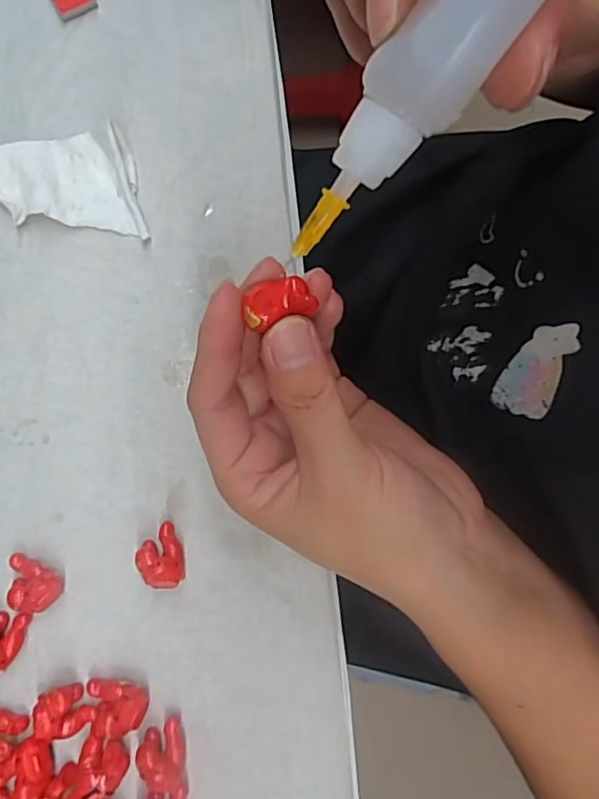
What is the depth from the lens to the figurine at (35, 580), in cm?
22.3
